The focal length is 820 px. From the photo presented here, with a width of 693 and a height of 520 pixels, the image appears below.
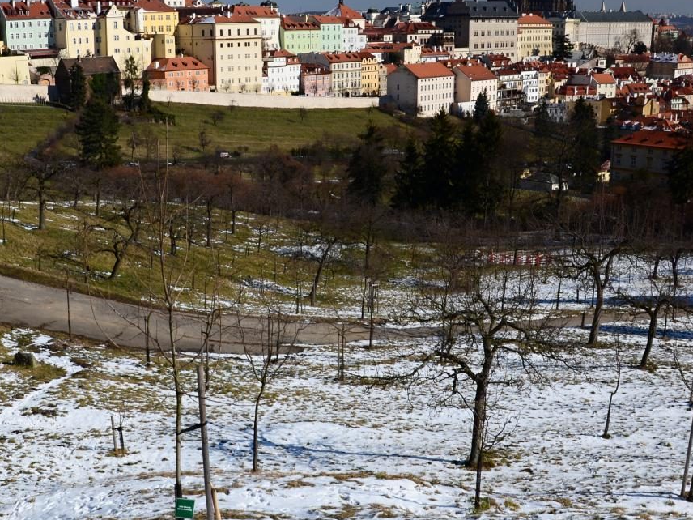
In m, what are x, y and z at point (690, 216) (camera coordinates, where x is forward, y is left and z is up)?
(66.44, -25.95, 3.22)

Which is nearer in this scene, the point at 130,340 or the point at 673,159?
the point at 130,340

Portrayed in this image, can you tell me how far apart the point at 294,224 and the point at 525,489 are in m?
42.8

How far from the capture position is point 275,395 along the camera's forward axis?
26161mm

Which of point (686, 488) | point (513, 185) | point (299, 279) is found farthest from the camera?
point (513, 185)

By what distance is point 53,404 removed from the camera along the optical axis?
72.3 ft

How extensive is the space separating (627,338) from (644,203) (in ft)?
115

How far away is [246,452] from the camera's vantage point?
2018 centimetres

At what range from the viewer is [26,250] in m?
39.4

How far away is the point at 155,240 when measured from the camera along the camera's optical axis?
4440 centimetres

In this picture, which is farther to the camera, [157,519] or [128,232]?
[128,232]

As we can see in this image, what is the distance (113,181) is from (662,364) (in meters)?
42.5

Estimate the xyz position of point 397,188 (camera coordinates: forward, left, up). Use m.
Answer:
(71.11, -4.24, 6.06)

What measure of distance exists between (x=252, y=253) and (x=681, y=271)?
26.0 meters

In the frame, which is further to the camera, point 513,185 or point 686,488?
point 513,185

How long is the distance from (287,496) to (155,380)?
11618 mm

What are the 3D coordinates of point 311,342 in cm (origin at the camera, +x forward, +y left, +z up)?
(3439, 150, -345)

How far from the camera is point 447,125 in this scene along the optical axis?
7453 cm

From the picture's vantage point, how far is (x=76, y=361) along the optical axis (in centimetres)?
2659

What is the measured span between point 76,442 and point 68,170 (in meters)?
50.8

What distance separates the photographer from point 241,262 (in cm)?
4673

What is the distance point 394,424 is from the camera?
23.9m

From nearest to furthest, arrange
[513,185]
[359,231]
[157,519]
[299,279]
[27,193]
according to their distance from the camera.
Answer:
1. [157,519]
2. [299,279]
3. [359,231]
4. [27,193]
5. [513,185]
